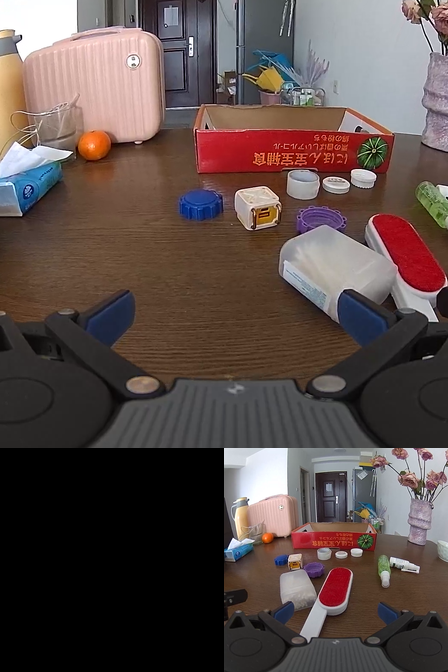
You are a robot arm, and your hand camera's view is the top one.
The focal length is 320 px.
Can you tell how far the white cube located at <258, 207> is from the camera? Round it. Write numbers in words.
Thirteen inches.
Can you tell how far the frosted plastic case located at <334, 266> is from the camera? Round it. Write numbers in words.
Nine inches.
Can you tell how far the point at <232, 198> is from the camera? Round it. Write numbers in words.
Seventeen inches.
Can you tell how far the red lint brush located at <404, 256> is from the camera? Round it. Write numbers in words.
Ten inches.
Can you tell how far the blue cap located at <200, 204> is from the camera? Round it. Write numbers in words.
Fifteen inches.
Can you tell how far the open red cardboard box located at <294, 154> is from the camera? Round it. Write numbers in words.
Nineteen inches.
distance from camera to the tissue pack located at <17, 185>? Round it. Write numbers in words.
Fifteen inches.
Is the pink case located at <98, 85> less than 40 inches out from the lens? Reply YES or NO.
YES.
